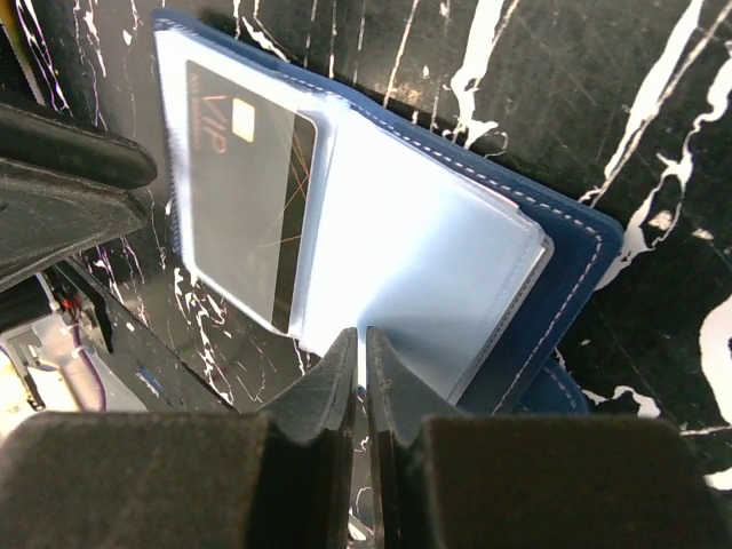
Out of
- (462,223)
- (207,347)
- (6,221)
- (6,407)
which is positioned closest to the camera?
(462,223)

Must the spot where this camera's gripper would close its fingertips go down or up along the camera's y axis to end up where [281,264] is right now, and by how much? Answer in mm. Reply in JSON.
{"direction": "up", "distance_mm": 25}

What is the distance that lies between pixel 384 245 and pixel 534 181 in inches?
1.66

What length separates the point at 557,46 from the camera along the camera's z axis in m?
0.086

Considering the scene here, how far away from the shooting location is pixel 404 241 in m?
0.118

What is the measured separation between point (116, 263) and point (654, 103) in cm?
32.3

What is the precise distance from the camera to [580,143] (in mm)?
91

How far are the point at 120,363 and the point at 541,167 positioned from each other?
43.3 cm

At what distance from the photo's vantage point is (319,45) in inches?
4.82

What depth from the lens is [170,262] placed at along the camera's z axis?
0.248 m

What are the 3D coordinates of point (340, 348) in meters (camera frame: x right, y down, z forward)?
(-0.007, 0.019, 0.123)

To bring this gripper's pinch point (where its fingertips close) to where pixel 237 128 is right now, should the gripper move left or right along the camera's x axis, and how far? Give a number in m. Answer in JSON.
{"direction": "left", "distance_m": 0.038}

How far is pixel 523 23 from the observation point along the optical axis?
8.8 centimetres

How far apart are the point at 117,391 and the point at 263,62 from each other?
1.548ft

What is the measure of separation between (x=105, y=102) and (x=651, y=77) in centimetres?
23.4

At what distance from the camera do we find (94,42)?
0.663 feet

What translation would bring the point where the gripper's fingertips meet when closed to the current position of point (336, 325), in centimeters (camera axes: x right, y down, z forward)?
(-0.9, -0.4, 0.3)

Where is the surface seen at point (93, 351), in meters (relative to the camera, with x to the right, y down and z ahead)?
(-0.296, 0.079, 0.481)

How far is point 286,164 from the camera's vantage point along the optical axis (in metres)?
0.131

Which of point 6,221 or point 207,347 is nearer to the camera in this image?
point 6,221

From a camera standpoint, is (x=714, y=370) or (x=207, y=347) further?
(x=207, y=347)

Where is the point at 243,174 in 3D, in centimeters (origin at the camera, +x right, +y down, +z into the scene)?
(-4.0, -3.4, 14.4)

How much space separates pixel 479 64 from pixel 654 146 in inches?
1.55

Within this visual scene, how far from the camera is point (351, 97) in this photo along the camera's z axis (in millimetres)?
120

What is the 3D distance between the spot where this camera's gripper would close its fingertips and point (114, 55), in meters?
0.167

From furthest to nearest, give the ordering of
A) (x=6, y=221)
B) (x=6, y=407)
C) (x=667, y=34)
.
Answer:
(x=6, y=407), (x=6, y=221), (x=667, y=34)
